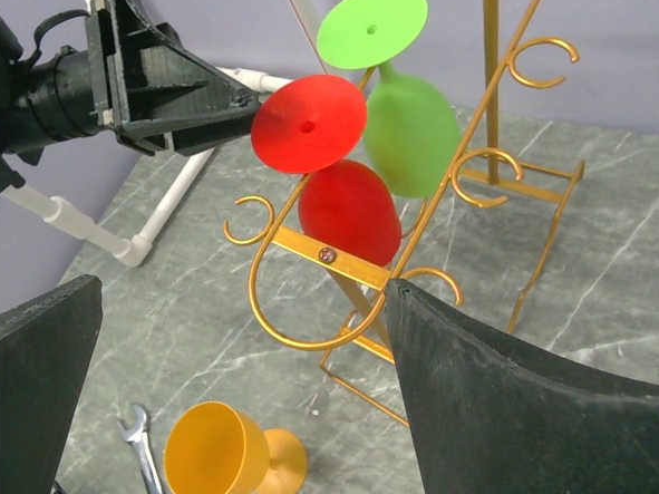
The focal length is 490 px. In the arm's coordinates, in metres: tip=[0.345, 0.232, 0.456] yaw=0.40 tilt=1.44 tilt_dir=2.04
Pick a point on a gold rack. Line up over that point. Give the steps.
Gold rack: pixel (347, 268)
Going straight down, the gripper lands at: (439, 449)
Error right in the picture ≈ 0.007 m (measured parallel to the ground, though from here the point appears left of the landing spot)
Error up in the picture ≈ 0.052 m
Picture right, in the arm's axes = (cos(yaw), sin(yaw)) = (cos(0.40), sin(0.40)) = (0.921, 0.389)
Picture up, in the arm's axes = (-sin(yaw), cos(yaw)) = (-0.389, 0.921)
Move = error right × picture right + error up × picture up = 0.007 × (0.921, 0.389) + 0.052 × (-0.389, 0.921) = (-0.014, 0.051) m
New position = tip + move = (0.345, 0.232) + (-0.014, 0.051) = (0.331, 0.283) m
Distance to move = √((-0.014)² + 0.051²) = 0.053 m
Already lined up (within 0.02 m)? 0.053 ≥ 0.02, so no
